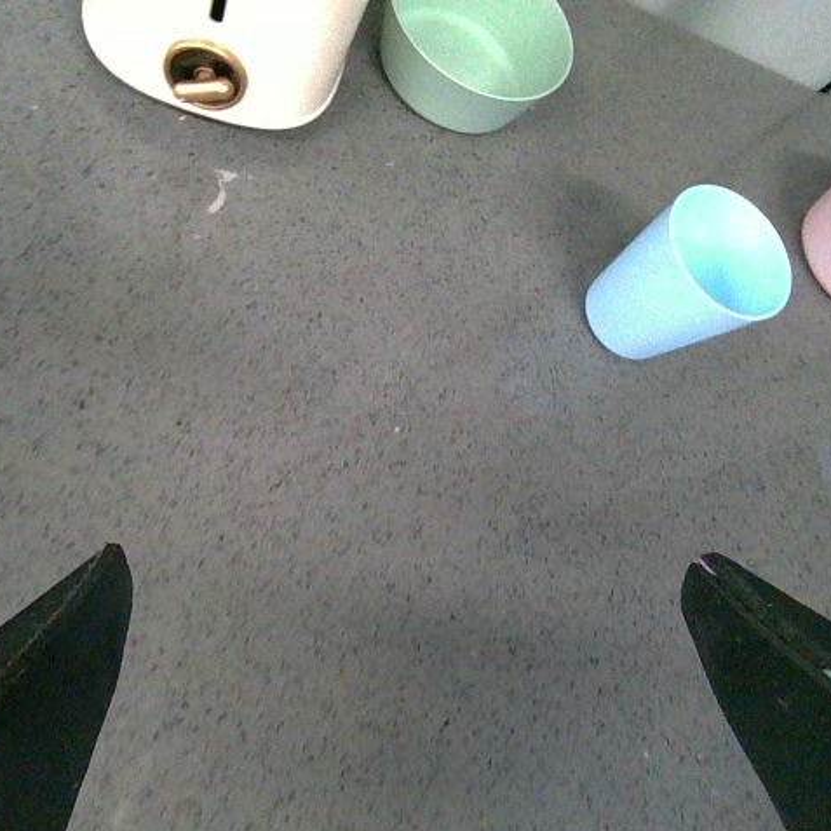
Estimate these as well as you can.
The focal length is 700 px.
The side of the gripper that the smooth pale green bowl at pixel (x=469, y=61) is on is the right.
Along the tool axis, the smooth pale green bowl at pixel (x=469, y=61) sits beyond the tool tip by 42 centimetres.
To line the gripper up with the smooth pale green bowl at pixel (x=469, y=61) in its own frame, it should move 8 centimetres right and 5 centimetres up.
